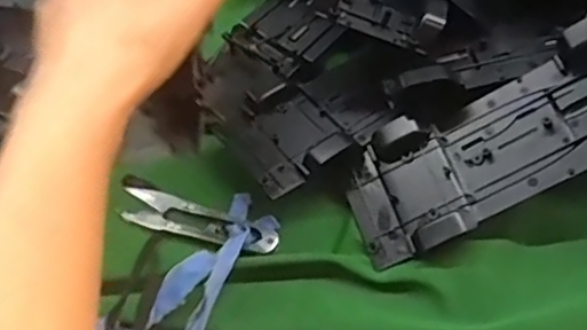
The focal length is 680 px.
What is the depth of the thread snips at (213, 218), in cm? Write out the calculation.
Edges: (123, 188), (278, 235)
Actual size ≈ 9.8 cm
Apparent size = √((278 - 123)² + (235 - 188)²) = 162 px
Distance = focal length · actual size / apparent size = 680 · 9.8 / 162 = 41.1 cm
